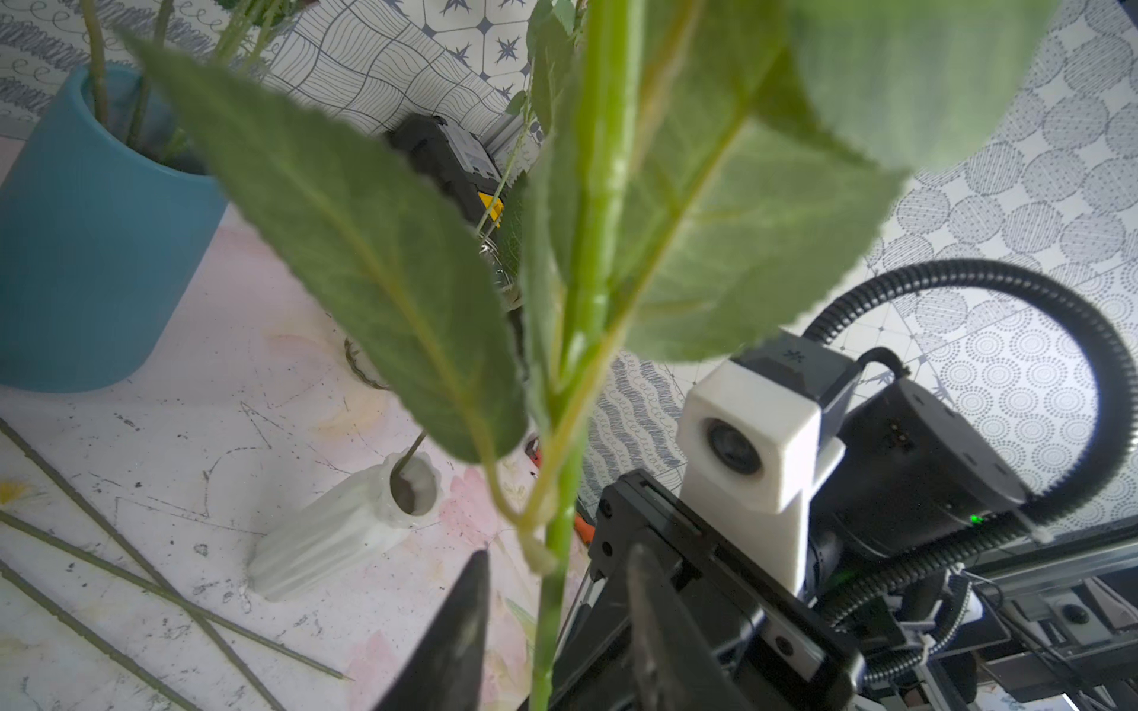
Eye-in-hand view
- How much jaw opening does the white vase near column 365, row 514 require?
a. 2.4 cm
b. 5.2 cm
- b
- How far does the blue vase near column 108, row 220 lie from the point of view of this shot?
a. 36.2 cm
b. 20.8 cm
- b
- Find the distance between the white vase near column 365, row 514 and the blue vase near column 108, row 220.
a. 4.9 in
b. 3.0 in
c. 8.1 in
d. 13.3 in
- c
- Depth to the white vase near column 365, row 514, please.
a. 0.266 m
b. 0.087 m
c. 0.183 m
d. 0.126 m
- a
